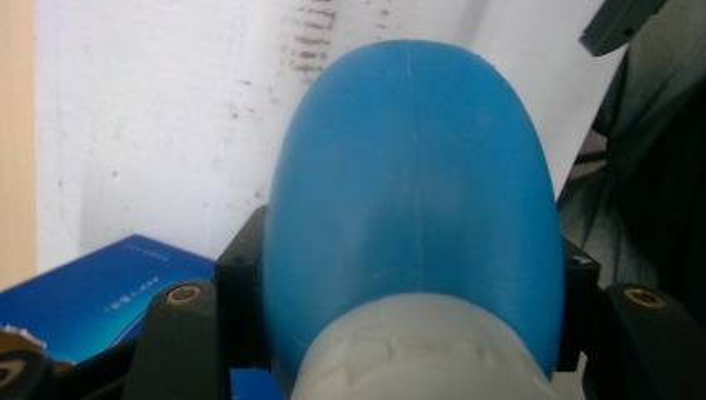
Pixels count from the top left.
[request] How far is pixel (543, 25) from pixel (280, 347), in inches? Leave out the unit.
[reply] 12.0
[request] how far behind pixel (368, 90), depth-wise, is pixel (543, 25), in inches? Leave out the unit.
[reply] 7.8
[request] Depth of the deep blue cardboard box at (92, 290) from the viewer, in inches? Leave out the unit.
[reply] 11.2
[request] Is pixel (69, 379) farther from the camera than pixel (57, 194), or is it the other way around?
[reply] pixel (57, 194)
